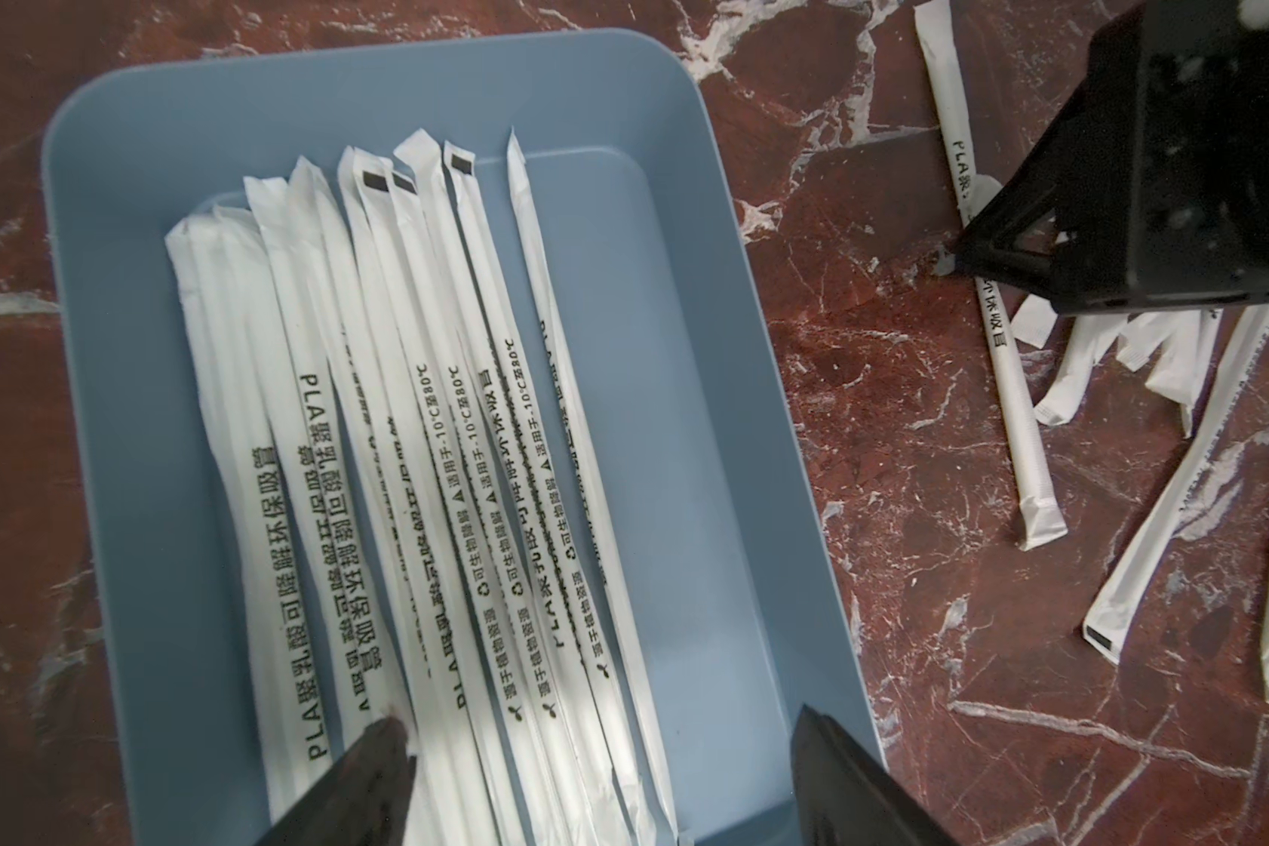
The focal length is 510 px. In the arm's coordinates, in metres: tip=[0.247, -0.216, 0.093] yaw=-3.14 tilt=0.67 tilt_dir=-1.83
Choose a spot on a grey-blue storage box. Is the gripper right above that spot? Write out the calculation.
Grey-blue storage box: pixel (158, 136)
Where the gripper would land: (557, 655)
Offset right in the picture ≈ -0.121 m
Offset up in the picture ≈ 0.143 m
Picture right, in the arm's axes = (cos(yaw), sin(yaw)) = (cos(-3.14), sin(-3.14)) = (-1.000, -0.002)
Picture up, in the arm's axes = (-sin(yaw), cos(yaw)) = (0.002, -1.000)
Move = offset right × picture right + offset up × picture up = -0.121 × (-1.000, -0.002) + 0.143 × (0.002, -1.000) = (0.121, -0.143) m
New position = tip + move = (0.247, -0.216) + (0.121, -0.143) = (0.368, -0.359) m
Distance to move = √(0.121² + (-0.143)²) = 0.187 m
Lined up (within 0.02 m)? 0.187 ≥ 0.02, so no
